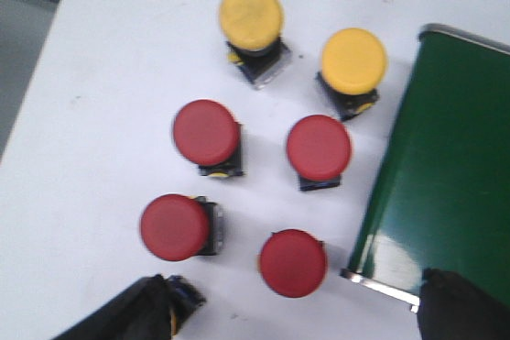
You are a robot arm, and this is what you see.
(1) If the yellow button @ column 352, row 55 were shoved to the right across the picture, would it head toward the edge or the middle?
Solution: the edge
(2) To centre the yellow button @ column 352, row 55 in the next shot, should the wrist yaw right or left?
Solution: right
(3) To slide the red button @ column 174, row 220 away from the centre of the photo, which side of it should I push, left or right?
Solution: right
